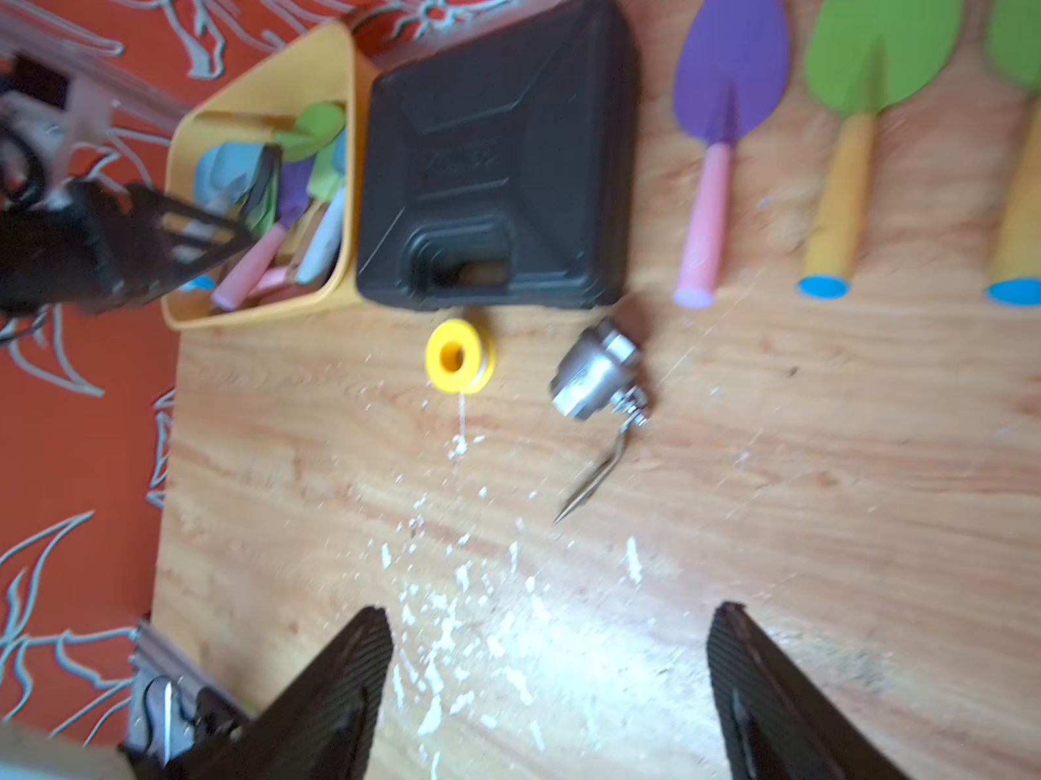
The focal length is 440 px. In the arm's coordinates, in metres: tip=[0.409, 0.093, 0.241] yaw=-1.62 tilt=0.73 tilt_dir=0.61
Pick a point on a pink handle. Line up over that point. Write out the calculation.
Pink handle: pixel (708, 223)
Where the gripper would land: (713, 494)
Offset right in the image ≈ 0.006 m
Offset up in the image ≈ 0.161 m
Image right, in the arm's axes = (cos(yaw), sin(yaw)) = (cos(-1.62), sin(-1.62)) = (-0.049, -0.999)
Image up, in the arm's axes = (-sin(yaw), cos(yaw)) = (0.999, -0.049)
Move = offset right × image right + offset up × image up = 0.006 × (-0.049, -0.999) + 0.161 × (0.999, -0.049) = (0.161, -0.014) m
New position = tip + move = (0.409, 0.093) + (0.161, -0.014) = (0.570, 0.079) m
Distance to move = √(0.161² + (-0.014)²) = 0.162 m
Lined up before the move (within 0.02 m)? 0.162 ≥ 0.02, so no
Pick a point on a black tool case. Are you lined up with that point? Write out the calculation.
Black tool case: pixel (500, 123)
Where the gripper would land: (713, 494)
Offset right in the image ≈ -0.128 m
Offset up in the image ≈ 0.243 m
Image right, in the arm's axes = (cos(yaw), sin(yaw)) = (cos(-1.62), sin(-1.62)) = (-0.049, -0.999)
Image up, in the arm's axes = (-sin(yaw), cos(yaw)) = (0.999, -0.049)
Move = offset right × image right + offset up × image up = -0.128 × (-0.049, -0.999) + 0.243 × (0.999, -0.049) = (0.249, 0.116) m
New position = tip + move = (0.409, 0.093) + (0.249, 0.116) = (0.658, 0.209) m
Distance to move = √(0.249² + 0.116²) = 0.275 m
Lined up (within 0.02 m)? 0.275 ≥ 0.02, so no
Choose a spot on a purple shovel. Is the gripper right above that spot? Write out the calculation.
Purple shovel: pixel (734, 55)
Where the gripper would land: (713, 494)
Offset right in the image ≈ 0.022 m
Offset up in the image ≈ 0.275 m
Image right, in the arm's axes = (cos(yaw), sin(yaw)) = (cos(-1.62), sin(-1.62)) = (-0.049, -0.999)
Image up, in the arm's axes = (-sin(yaw), cos(yaw)) = (0.999, -0.049)
Move = offset right × image right + offset up × image up = 0.022 × (-0.049, -0.999) + 0.275 × (0.999, -0.049) = (0.274, -0.035) m
New position = tip + move = (0.409, 0.093) + (0.274, -0.035) = (0.683, 0.058) m
Distance to move = √(0.274² + (-0.035)²) = 0.276 m
Lined up (within 0.02 m)? 0.276 ≥ 0.02, so no
